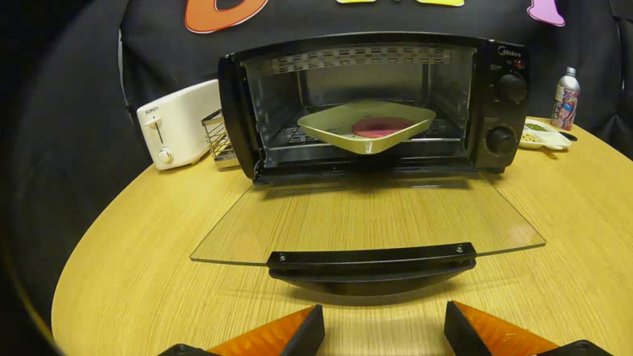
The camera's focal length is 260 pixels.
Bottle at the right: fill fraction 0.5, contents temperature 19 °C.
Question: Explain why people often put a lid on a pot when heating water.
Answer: A lid traps heat and steam, so the water heats up faster and uses less energy.

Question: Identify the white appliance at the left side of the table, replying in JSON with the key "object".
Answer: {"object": "toaster"}

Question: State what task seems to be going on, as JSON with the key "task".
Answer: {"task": "putting a tray into or taking it out of an open toaster oven"}

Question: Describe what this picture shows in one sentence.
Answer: An open black toaster oven with a tray inside sits on a light wooden table, with a white toaster to its left, a bottle to its right and orange-and-black gripper fingers at the bottom edge.

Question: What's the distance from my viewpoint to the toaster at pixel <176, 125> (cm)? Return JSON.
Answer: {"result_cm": 39.4}

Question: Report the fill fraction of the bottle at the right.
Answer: The bottle's fill fraction is 0.5.

